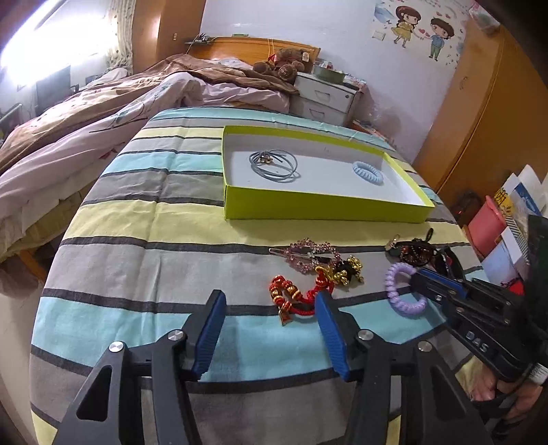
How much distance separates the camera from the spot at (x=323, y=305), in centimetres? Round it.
10
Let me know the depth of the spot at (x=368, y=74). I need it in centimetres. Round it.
113
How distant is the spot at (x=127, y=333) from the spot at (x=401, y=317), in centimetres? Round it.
21
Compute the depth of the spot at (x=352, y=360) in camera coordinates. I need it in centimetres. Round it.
7
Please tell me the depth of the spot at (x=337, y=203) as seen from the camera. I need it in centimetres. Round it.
19
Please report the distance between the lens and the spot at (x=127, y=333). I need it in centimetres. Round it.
10
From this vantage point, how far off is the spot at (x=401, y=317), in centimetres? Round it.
15
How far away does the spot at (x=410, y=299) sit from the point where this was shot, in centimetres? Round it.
16
